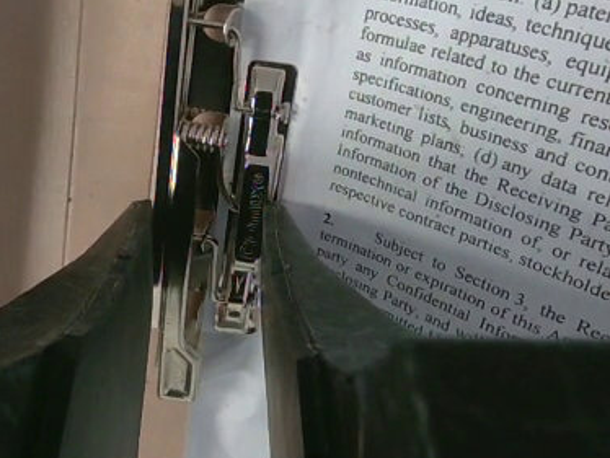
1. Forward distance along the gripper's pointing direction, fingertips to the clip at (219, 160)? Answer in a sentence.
For the fingertips to be even with the clip at (219, 160), the arm must advance 0.6 centimeters.
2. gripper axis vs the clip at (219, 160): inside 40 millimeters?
yes
